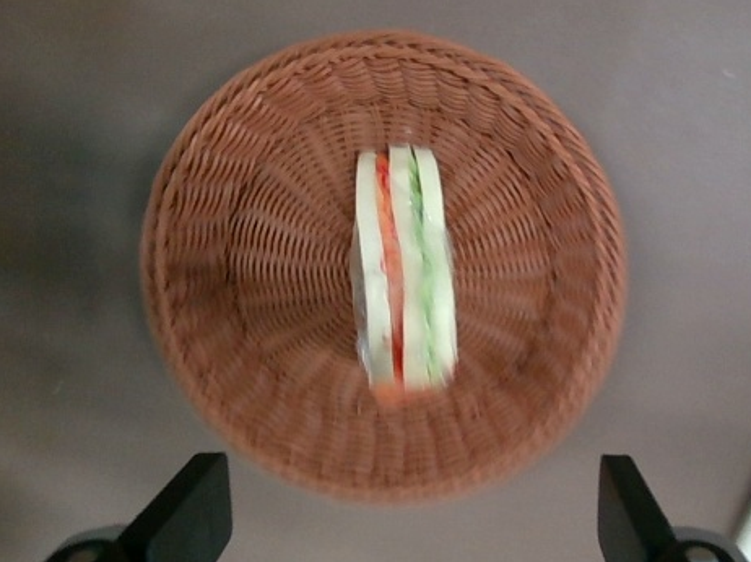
Let's figure out how wide the round reddish-brown basket located at [251, 211] is. Measure in millimeters. 292
how far away is the round reddish-brown basket located at [251, 211] from the camera in this shot
Measure in millimeters. 415
